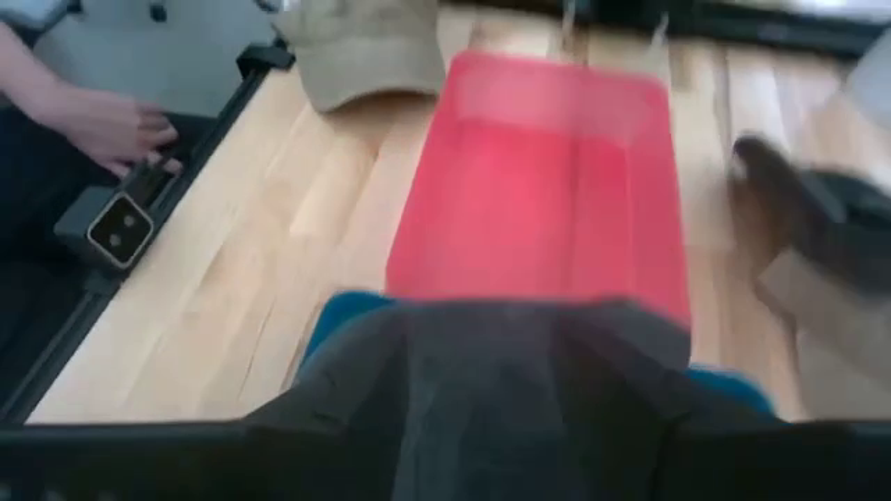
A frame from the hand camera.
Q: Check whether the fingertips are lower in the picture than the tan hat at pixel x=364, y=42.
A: yes
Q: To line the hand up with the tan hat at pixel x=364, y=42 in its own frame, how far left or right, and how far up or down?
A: left: 8.7cm / up: 9.5cm
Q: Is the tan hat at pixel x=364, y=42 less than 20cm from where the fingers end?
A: no
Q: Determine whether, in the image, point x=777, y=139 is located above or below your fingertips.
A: above
